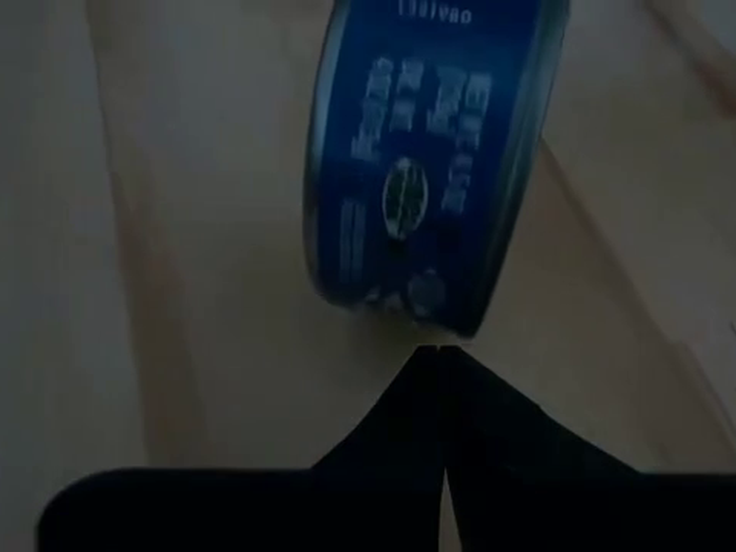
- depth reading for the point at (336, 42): 7 cm
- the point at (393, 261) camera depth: 8 cm
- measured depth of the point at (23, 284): 14 cm
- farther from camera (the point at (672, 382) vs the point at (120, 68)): the point at (120, 68)
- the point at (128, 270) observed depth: 14 cm
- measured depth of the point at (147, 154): 16 cm
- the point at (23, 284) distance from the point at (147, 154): 5 cm
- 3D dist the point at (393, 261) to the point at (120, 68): 15 cm
